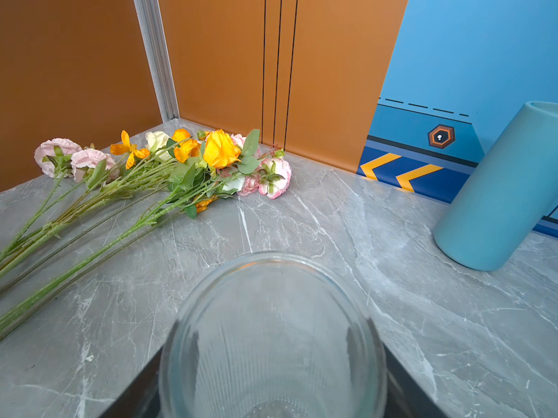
Farther one, point x=326, y=108 or point x=499, y=206?

point x=326, y=108

Farther one, point x=465, y=40 or point x=111, y=329?

point x=465, y=40

Farther one, point x=147, y=354 or point x=6, y=211?

point x=6, y=211

